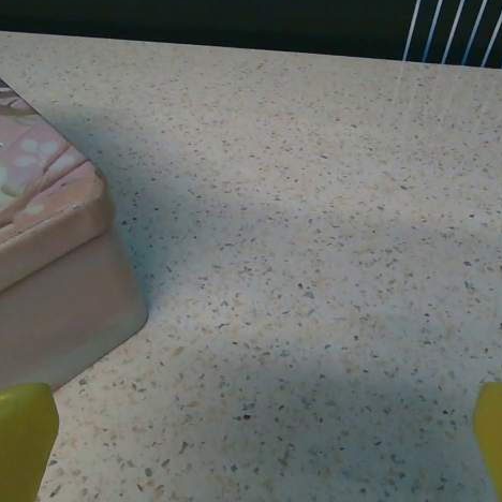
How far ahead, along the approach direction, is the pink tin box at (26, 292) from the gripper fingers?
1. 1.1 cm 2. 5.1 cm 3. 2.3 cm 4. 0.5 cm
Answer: 2.
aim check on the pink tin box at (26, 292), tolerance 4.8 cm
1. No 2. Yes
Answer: 1.
